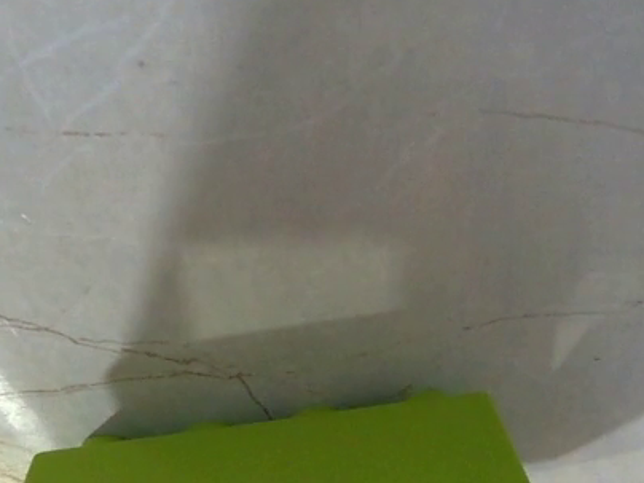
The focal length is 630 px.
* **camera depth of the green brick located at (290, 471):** 8 cm
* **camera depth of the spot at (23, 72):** 6 cm
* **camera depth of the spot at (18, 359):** 8 cm
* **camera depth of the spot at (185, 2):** 6 cm
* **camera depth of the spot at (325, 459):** 8 cm
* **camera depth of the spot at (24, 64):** 6 cm
